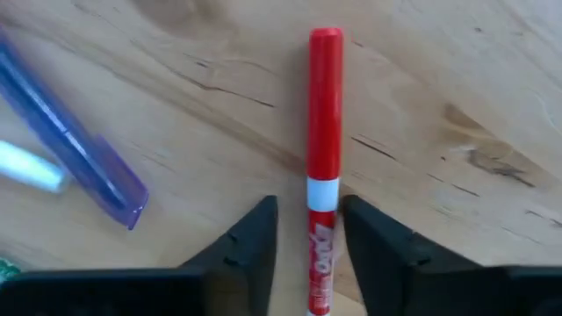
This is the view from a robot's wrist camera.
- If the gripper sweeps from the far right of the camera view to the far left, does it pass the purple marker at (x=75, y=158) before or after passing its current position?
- after
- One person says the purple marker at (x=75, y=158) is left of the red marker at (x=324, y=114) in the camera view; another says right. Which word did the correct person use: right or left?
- left
